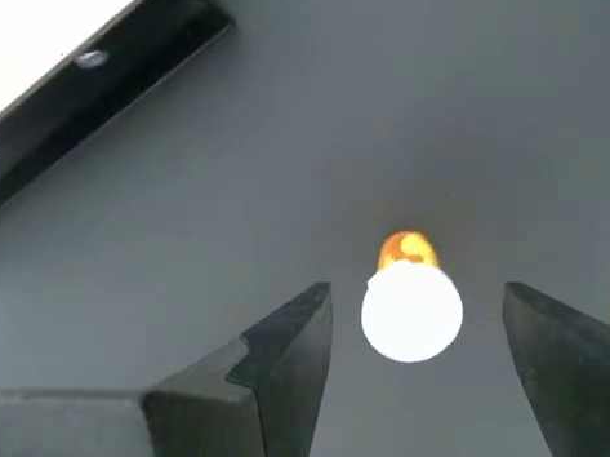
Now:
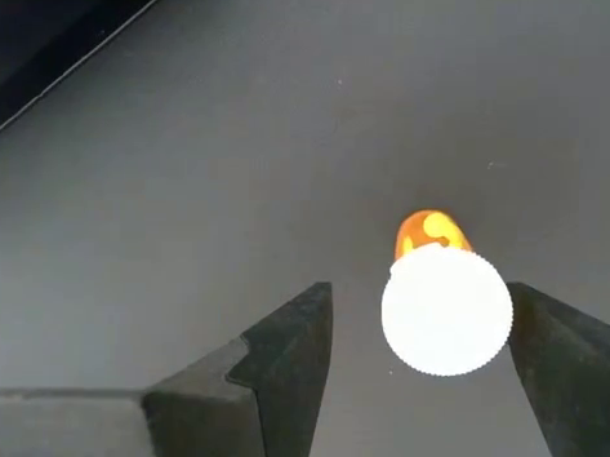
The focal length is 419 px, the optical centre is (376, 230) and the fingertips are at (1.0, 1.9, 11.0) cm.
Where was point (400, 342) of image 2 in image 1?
[378, 340]
